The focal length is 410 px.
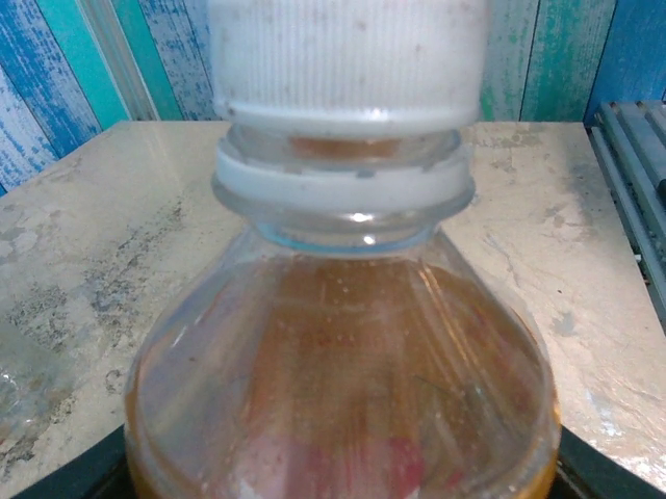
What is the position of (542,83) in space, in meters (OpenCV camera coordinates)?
(0.274, -0.220, 0.531)

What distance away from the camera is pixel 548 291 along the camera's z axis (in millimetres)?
296

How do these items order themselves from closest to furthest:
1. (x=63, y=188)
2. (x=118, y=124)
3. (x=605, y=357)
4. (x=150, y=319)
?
(x=605, y=357) < (x=150, y=319) < (x=63, y=188) < (x=118, y=124)

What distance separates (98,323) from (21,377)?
2.36 inches

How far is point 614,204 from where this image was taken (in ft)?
1.197

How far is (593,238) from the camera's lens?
1.091 ft

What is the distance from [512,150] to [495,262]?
0.196 m

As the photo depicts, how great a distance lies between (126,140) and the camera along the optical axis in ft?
2.040

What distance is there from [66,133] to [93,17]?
7.43 inches

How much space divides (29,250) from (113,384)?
0.779 feet

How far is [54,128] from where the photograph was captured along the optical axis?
1.967ft

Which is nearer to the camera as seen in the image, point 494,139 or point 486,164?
point 486,164

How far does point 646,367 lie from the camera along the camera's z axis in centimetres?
24.2

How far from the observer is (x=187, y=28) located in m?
0.623

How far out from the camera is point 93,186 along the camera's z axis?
0.513 metres

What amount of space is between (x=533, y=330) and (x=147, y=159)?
51.8 cm

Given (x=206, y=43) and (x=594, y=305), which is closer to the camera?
(x=594, y=305)

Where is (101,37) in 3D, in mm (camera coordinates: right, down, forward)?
(-376, -342, 646)

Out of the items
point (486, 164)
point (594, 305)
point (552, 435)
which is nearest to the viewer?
point (552, 435)

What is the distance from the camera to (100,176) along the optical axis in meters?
0.535

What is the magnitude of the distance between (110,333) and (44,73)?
48.0cm

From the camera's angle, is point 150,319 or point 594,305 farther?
point 150,319

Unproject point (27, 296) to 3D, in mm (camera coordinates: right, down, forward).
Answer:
(-276, 42, 361)
